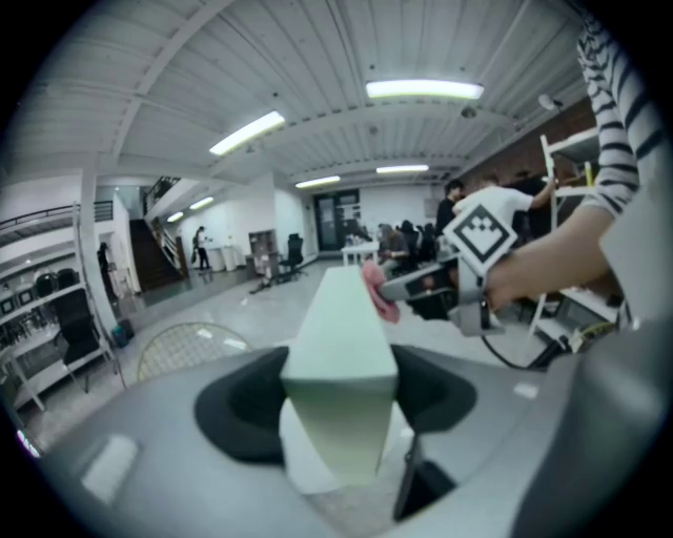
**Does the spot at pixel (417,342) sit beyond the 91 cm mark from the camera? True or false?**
true

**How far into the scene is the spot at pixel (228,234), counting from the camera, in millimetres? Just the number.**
4062

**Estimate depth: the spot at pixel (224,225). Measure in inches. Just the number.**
159.4

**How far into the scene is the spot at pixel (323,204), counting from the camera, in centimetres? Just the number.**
516.4

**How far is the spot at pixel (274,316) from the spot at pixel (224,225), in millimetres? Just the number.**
3770

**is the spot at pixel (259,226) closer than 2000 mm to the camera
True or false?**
false

